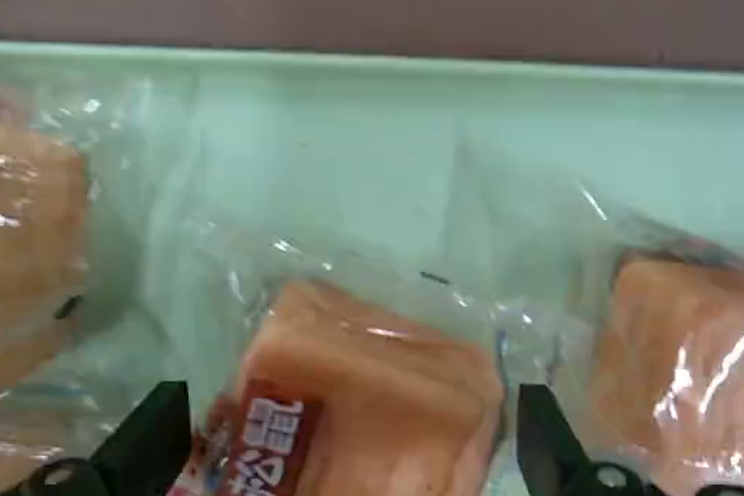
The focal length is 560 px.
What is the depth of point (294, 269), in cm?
18.0
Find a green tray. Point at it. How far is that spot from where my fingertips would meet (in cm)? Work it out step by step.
Where the fingertips would meet: at (357, 391), depth ≈ 15.6 cm
Green tray: at (308, 144), depth ≈ 17.4 cm
Forward = object depth - fingertip depth = 17.4 - 15.6 = 1.8 cm
Right of the fingertips ≈ -1.6 cm
Down from the fingertips ≈ -7.1 cm
Total distance = sqrt(forward^2 + right^2 + down^2) = sqrt(1.8^2 + (-1.6)^2 + (-7.1)^2) = 7.5 cm
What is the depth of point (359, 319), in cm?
15.7
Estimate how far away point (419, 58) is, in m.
0.173
